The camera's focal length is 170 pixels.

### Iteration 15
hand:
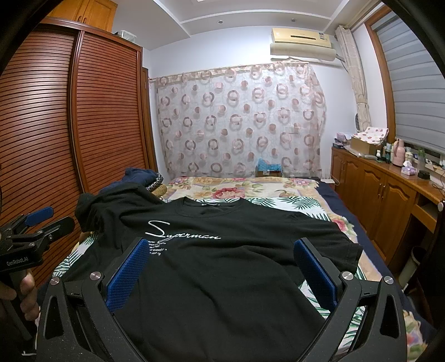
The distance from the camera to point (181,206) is 58 cm.
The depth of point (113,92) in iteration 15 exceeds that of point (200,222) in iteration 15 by 54 cm.
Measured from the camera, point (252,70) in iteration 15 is 179 cm away.

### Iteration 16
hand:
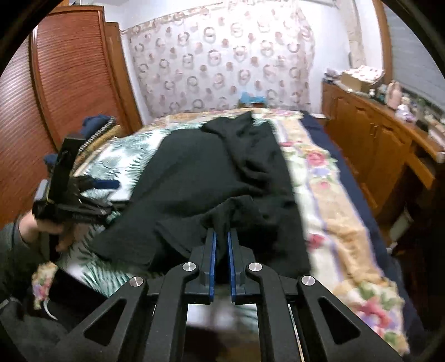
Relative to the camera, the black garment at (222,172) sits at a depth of 22 cm.
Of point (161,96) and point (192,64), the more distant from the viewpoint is point (161,96).
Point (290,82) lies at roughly 163 cm from the camera.
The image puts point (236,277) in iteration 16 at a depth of 7 cm.
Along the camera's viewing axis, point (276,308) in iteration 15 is 23 cm out.
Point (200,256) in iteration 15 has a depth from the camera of 36 cm.
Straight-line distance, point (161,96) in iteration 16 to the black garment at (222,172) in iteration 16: 228 cm.
